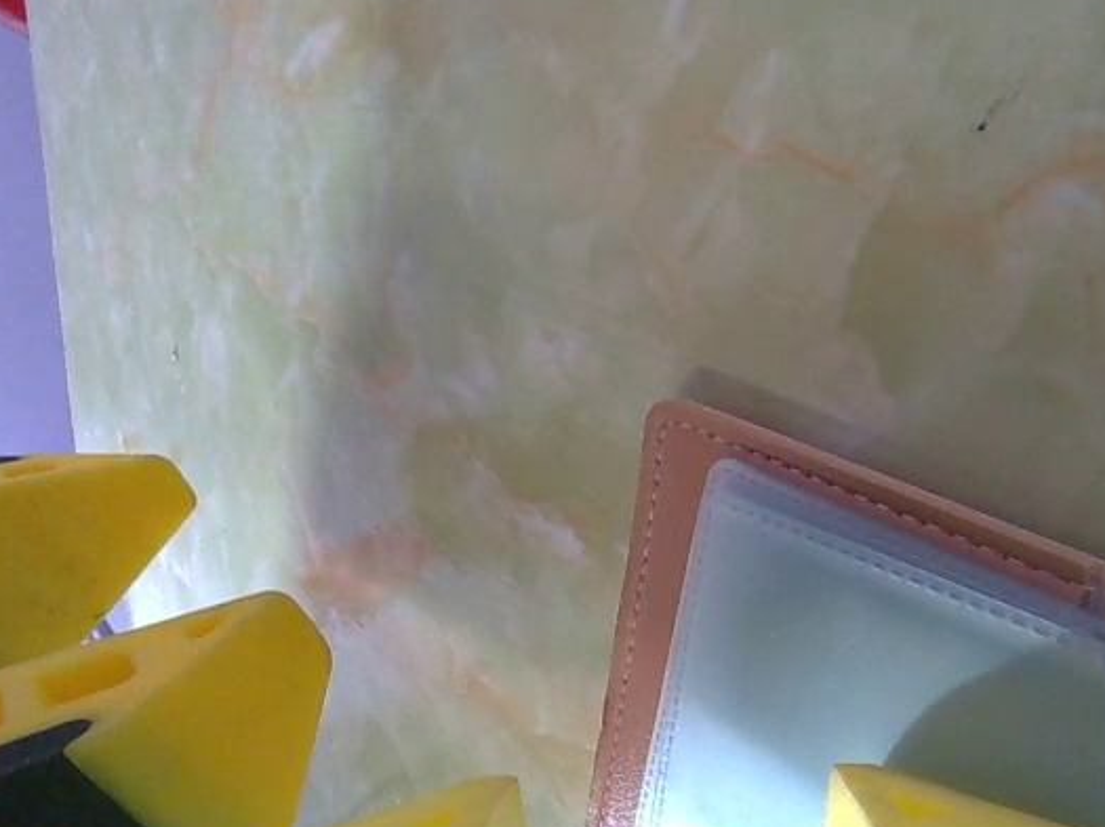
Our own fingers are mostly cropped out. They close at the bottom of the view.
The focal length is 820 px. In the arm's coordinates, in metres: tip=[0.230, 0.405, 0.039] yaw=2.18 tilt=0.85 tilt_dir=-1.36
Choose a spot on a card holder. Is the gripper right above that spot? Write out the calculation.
Card holder: pixel (824, 613)
Going straight down, the gripper lands at: (774, 755)
Offset right in the picture ≈ 0.008 m
Offset up in the picture ≈ 0.021 m
Picture right, in the arm's axes = (cos(yaw), sin(yaw)) = (cos(2.18), sin(2.18)) = (-0.572, 0.820)
Picture up, in the arm's axes = (-sin(yaw), cos(yaw)) = (-0.820, -0.572)
Move = offset right × picture right + offset up × picture up = 0.008 × (-0.572, 0.820) + 0.021 × (-0.820, -0.572) = (-0.022, -0.005) m
Target = tip + move = (0.230, 0.405) + (-0.022, -0.005) = (0.208, 0.400) m
Distance to move = √((-0.022)² + (-0.005)²) = 0.023 m
Lined up (within 0.02 m)? 0.023 ≥ 0.02, so no
